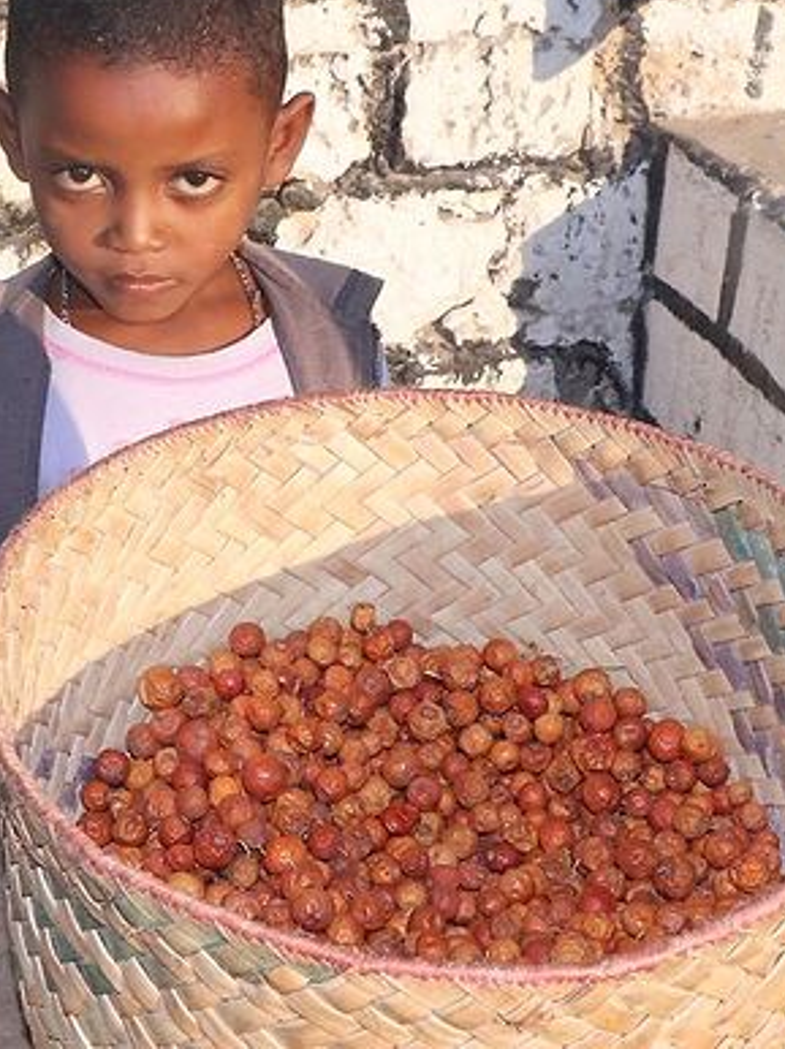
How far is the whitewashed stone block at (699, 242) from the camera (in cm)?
273.6
